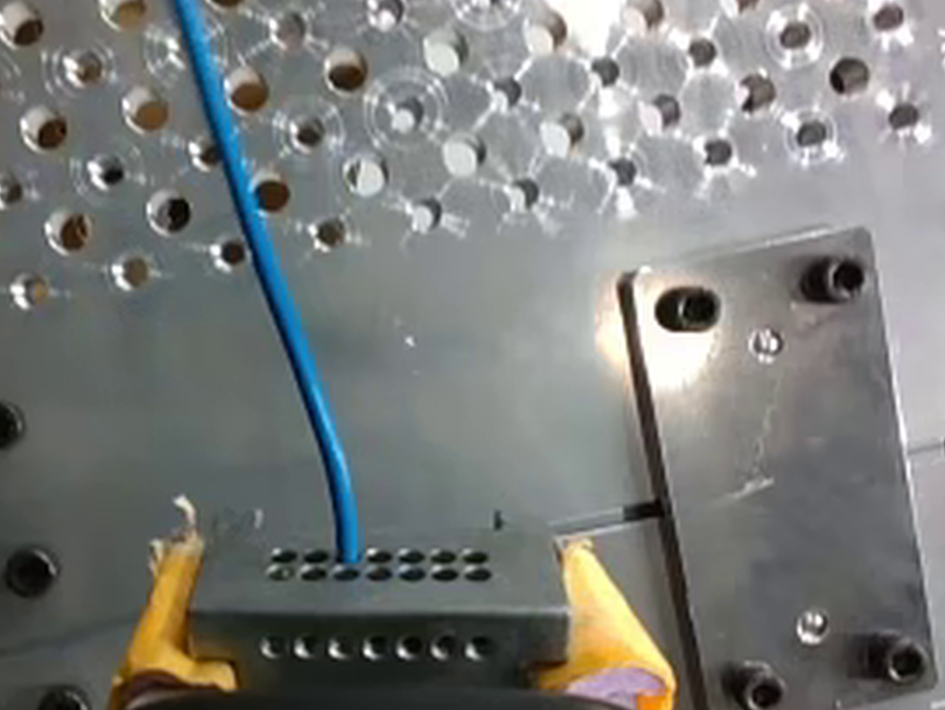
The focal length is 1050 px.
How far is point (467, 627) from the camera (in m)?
0.109
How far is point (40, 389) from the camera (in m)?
0.211
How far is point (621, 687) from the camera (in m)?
0.111
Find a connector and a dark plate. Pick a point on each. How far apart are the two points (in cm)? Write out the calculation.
Connector: pixel (379, 613), depth ≈ 10.9 cm
Dark plate: pixel (778, 477), depth ≈ 21.9 cm
Gap across the image ≈ 8.5 cm
Depth gap = 21.9 − 10.9 = 11.0 cm
Total distance = √(gap across the image² + depth gap²) = √(8.5² + 11.0²) = 13.9 cm
